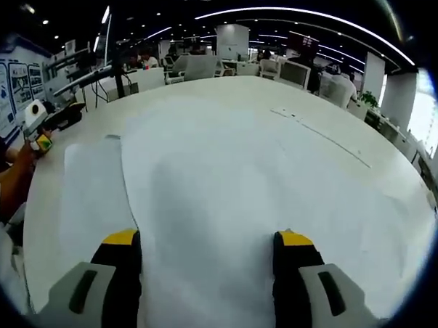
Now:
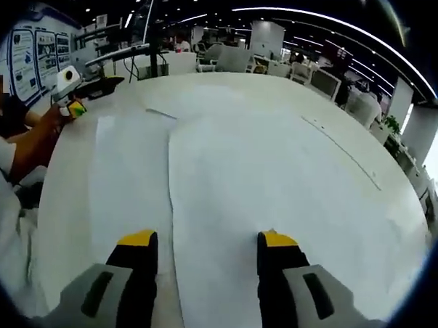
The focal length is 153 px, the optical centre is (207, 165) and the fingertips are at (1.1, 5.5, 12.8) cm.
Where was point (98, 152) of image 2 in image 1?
[67, 182]
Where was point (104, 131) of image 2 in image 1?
[71, 161]
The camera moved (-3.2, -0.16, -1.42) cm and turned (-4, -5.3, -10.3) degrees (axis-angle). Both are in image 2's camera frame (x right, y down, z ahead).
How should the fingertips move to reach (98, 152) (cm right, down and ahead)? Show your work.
Match in image 1: (67, 182)
Lens distortion: too large to triangulate
Depth ≈ 18.7 cm
Right of the camera ≈ -16.3 cm
Down from the camera ≈ -2.0 cm
Offset = (right, down, depth) - fingertips = (-16.3, -2.0, 18.7) - (1.1, 5.5, 12.8) = (-17.4, -7.5, 5.9) cm
Is that point where the fingertips would close? no
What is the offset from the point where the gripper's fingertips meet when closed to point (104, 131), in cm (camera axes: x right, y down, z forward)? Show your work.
Match in image 1: (71, 161)
Lens distortion: too large to triangulate
Depth ≈ 22.6 cm
Right of the camera ≈ -18.6 cm
Down from the camera ≈ -6.1 cm
Offset = (right, down, depth) - fingertips = (-18.6, -6.1, 22.6) - (1.1, 5.5, 12.8) = (-19.7, -11.6, 9.8) cm
Is that point where the fingertips would close? no
